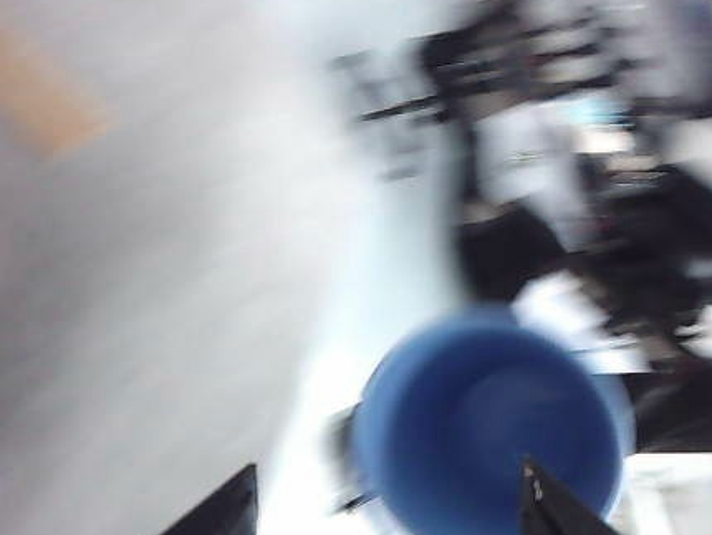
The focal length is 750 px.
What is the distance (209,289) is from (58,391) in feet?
0.556

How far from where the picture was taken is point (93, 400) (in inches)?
15.80

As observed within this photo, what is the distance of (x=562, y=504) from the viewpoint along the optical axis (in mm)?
105

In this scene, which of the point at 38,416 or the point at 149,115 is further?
the point at 149,115

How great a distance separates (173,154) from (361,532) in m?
0.334

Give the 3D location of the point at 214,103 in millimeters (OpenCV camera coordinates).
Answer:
(-118, -137, 647)

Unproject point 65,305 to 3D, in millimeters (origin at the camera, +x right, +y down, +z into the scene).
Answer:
(-154, 21, 408)

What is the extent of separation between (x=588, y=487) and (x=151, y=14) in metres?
0.540

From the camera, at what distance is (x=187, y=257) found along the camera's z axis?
0.528 meters

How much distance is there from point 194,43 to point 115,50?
0.391ft

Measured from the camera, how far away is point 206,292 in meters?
0.534

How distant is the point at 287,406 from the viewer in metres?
0.576

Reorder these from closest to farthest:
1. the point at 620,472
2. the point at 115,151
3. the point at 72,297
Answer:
the point at 620,472, the point at 72,297, the point at 115,151

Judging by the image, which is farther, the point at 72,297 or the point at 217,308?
the point at 217,308

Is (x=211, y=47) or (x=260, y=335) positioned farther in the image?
(x=211, y=47)

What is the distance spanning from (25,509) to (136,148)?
263 millimetres

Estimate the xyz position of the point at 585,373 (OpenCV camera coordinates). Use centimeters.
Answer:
(6.4, 3.0, 20.7)

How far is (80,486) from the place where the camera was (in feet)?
1.222

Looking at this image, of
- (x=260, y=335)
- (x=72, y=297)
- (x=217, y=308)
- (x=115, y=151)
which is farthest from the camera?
(x=260, y=335)

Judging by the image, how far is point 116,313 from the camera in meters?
0.442

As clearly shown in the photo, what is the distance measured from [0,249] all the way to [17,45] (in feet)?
0.459

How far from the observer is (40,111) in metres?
0.452

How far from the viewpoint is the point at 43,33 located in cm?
48.3
